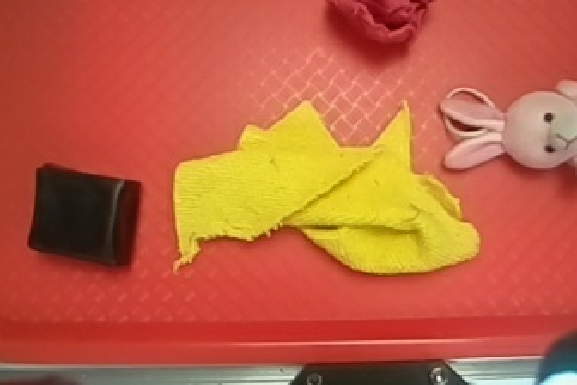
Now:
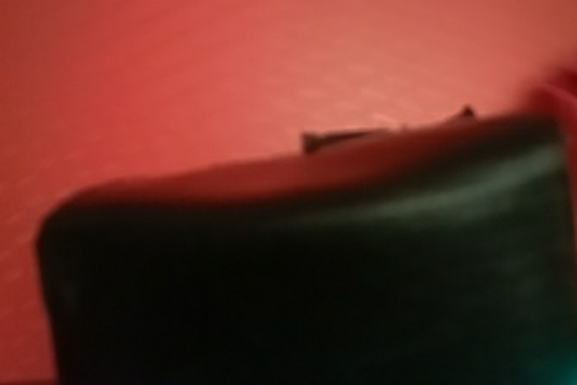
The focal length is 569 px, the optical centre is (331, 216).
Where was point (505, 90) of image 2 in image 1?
[320, 13]
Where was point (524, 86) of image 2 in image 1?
[330, 7]
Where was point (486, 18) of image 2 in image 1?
out of view
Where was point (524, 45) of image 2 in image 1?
out of view
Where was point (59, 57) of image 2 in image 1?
[68, 82]
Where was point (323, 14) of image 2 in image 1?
[204, 9]
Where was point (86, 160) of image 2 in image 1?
[100, 132]
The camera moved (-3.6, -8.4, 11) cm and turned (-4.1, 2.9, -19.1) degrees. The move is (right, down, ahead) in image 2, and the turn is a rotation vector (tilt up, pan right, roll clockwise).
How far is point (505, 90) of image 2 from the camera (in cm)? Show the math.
In image 1: (320, 13)
Lens distortion: small
Corrected for the turn = (320, 13) rotated by (4.1, -2.9, 19.1) degrees = (367, -30)
Shift in x = 367 - 505 = -138 px
Pixels from centre = 367 - 331 = 36 px
Depth = (focal length * move right - pixels from centre * move ahead) / shift = (569 * (-3.6) - 36 * 11) / (-138) = (-2048.4 - 396) / (-138) = -2444.4 / (-138) = 17.7 cm
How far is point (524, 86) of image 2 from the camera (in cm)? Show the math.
In image 1: (330, 7)
Lens distortion: small
Corrected for the turn = (330, 7) rotated by (4.1, -2.9, 19.1) degrees = (378, -33)
Shift in x = 378 - 524 = -146 px
Pixels from centre = 378 - 331 = 47 px
Depth = (focal length * move right - pixels from centre * move ahead) / shift = (569 * (-3.6) - 47 * 11) / (-146) = (-2048.4 - 517) / (-146) = -2565.4 / (-146) = 17.6 cm
